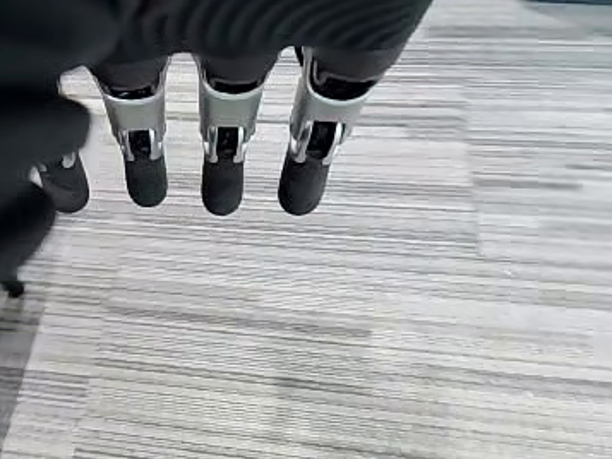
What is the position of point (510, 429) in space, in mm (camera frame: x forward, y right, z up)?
(610, 206, -210)

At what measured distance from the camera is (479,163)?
0.786 metres

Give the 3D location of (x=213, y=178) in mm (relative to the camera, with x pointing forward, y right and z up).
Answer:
(192, -33, 18)

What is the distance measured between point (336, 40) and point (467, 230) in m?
0.664

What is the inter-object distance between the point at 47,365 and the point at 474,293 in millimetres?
513

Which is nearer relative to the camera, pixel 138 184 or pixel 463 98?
pixel 138 184

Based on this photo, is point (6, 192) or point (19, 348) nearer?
point (6, 192)

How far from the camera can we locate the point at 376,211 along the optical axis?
73.5 cm

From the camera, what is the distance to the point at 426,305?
2.203 ft

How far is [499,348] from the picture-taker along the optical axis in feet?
2.148

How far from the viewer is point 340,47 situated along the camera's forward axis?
97mm

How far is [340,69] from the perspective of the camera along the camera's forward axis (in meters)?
0.122

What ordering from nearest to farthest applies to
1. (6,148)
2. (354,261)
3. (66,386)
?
(6,148) < (66,386) < (354,261)

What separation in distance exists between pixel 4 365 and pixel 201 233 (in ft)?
0.986

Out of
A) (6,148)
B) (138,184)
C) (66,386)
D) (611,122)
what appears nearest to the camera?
(6,148)

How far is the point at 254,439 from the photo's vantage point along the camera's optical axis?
0.573 m

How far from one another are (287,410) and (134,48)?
55.5 centimetres

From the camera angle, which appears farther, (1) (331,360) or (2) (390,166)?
(2) (390,166)

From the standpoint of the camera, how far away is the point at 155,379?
598 millimetres

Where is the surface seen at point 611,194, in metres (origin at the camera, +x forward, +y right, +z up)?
(0.776, 0.364, 0.039)

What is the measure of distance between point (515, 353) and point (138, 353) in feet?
1.387

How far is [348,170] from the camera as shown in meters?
0.768

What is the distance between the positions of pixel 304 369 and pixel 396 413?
106 millimetres
